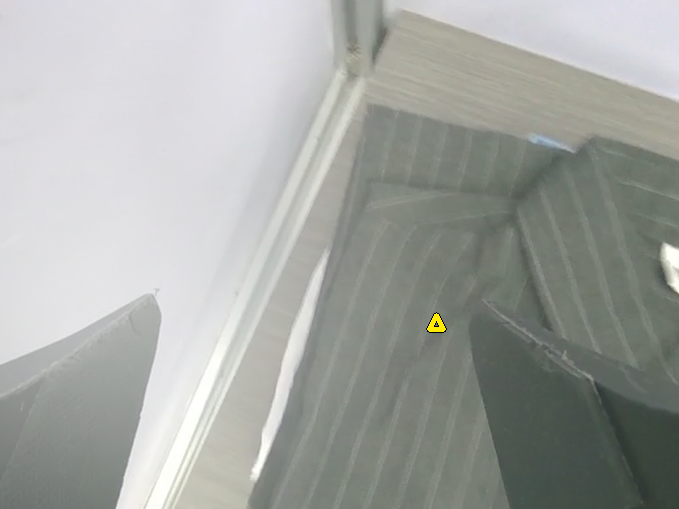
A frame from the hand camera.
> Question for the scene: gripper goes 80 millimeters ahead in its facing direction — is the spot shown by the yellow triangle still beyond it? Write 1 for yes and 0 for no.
0
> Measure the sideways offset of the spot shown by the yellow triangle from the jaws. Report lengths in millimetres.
55 millimeters to the right.
